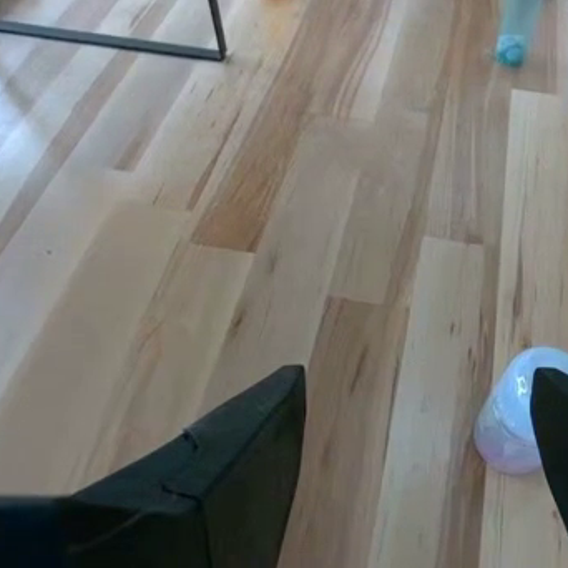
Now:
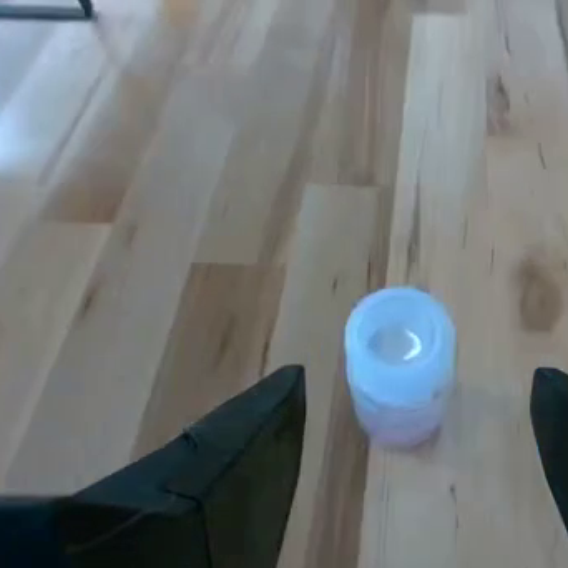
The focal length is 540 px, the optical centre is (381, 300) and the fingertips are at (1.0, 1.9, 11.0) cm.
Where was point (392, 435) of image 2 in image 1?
[508, 462]
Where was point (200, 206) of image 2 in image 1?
[331, 246]
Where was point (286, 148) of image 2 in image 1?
[404, 201]
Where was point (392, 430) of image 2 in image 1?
[507, 457]
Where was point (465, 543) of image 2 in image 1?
out of view
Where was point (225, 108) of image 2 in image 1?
[348, 158]
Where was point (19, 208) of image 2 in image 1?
[171, 230]
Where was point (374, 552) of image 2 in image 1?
[492, 563]
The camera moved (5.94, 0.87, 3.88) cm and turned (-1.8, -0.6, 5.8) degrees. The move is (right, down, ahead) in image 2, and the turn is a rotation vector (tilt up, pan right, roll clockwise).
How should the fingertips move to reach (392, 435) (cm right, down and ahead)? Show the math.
Same point in image 1: (508, 462)
Lens distortion: small
With the camera's turn undone = (508, 462) rotated by (1.8, 0.6, -5.8) degrees = (528, 430)
Disparity in x = 528 - 392 = 136 px
Pixels from centre = 528 - 381 = 147 px
Depth = (focal length × move right - pixels from centre × move ahead) / disparity = (540 × 5.94 - 147 × 3.88) / 136 = (3207.6 - 570.36) / 136 = 2637.24 / 136 = 19.4 cm
Right of the camera = (x - centre x) × depth / focal length = (392 - 381) × 19.4 / 540 = 0.4 cm
Down from the camera = (y - centre y) × depth / focal length = (435 - 300) × 19.4 / 540 = 4.8 cm
From the fingertips = (right, down, depth) - fingertips = (0.4, 4.8, 19.4) - (1.0, 1.9, 11.0) = (-0.6, 2.9, 8.4) cm
Would closing now pinch that exact spot? no
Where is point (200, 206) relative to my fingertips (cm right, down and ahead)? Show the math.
Same point in image 1: (331, 246)
Lens distortion: small
With the camera's turn undone = (331, 246) rotated by (1.8, 0.6, -5.8) degrees = (330, 234)
Disparity in x = 330 - 200 = 130 px
Pixels from centre = 330 - 381 = -51 px
Depth = (focal length × move right - pixels from centre × move ahead) / disparity = (540 × 5.94 - (-51) × 3.88) / 130 = (3207.6 - (-197.88)) / 130 = 3405.48 / 130 = 26.2 cm
Right of the camera = (x - centre x) × depth / focal length = (200 - 381) × 26.2 / 540 = -8.8 cm
Down from the camera = (y - centre y) × depth / focal length = (206 - 300) × 26.2 / 540 = -4.6 cm
From the fingertips = (right, down, depth) - fingertips = (-8.8, -4.6, 26.2) - (1.0, 1.9, 11.0) = (-9.8, -6.5, 15.2) cm
Would closing now pinch that exact spot? no
